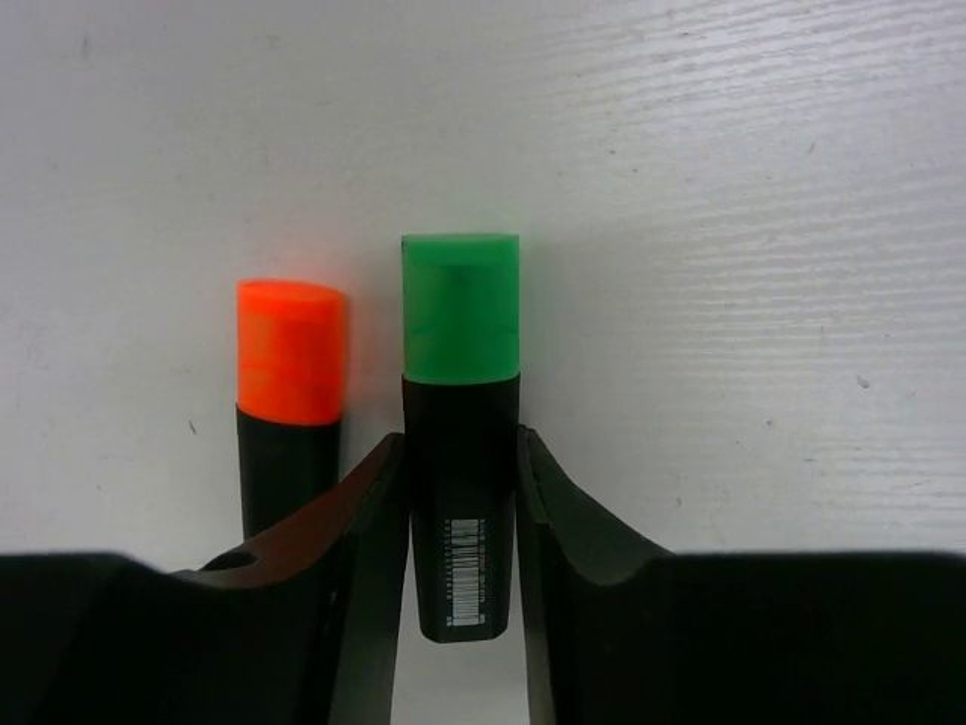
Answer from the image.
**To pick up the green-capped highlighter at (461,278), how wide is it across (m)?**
0.024 meters

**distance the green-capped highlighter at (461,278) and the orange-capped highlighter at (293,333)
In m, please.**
0.044 meters

